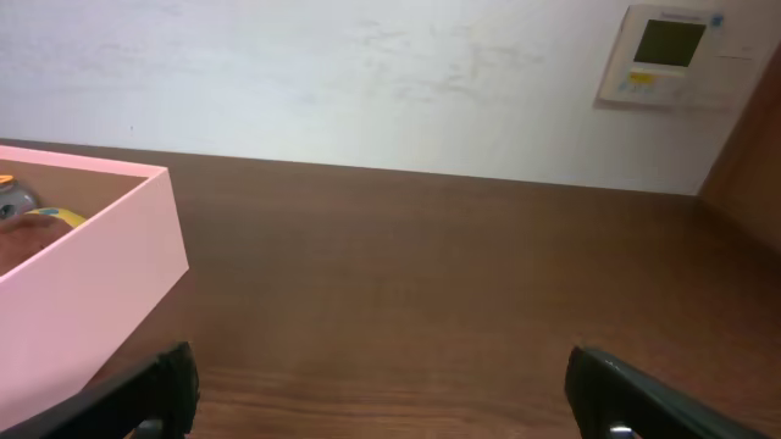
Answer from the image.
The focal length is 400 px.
Question: how far do I still have to push forward to be even with the brown plush toy
Use centimetres. Number only.
Answer: 14.7

Question: Where's the brown plush toy relative to the claw, left or right?
Answer: left

